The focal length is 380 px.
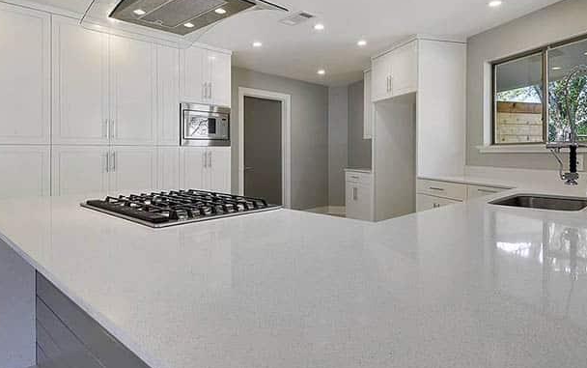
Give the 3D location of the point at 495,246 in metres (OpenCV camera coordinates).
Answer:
(0.52, 0.16, 0.99)

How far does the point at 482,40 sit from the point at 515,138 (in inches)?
41.7

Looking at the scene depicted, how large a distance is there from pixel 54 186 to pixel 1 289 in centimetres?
153

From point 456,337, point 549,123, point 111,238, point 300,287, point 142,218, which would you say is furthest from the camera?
point 549,123

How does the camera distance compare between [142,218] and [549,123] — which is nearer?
[142,218]

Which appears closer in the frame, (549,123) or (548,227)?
(548,227)

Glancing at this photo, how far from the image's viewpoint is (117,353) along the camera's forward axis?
1070 millimetres

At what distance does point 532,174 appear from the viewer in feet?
10.9

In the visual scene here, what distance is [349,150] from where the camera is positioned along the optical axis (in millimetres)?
6668

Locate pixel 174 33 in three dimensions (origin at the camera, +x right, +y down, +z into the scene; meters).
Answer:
(-0.60, -0.76, 1.90)

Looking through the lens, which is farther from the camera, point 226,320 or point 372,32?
point 372,32

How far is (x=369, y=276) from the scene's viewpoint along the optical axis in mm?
739

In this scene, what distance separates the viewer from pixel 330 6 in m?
3.14

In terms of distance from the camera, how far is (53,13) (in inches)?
122

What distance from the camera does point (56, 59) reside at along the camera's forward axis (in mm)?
3135

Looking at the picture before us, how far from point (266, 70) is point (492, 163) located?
3274 millimetres

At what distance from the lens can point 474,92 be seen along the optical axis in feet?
13.0

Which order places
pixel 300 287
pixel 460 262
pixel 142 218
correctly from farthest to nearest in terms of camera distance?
pixel 142 218 > pixel 460 262 > pixel 300 287

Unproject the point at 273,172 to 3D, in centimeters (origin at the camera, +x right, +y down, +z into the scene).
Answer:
(-32, -19, 614)

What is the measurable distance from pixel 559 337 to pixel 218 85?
4.30 m

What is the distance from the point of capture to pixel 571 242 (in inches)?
40.9

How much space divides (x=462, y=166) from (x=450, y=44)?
1.29 metres

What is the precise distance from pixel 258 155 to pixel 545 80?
384 centimetres
